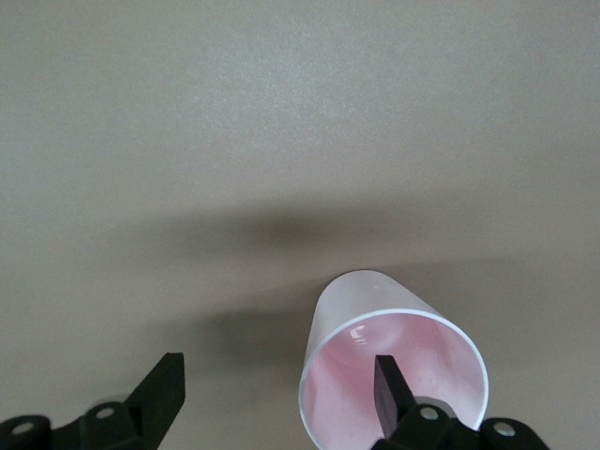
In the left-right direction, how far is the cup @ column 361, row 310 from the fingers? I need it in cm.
3.5 cm to the right
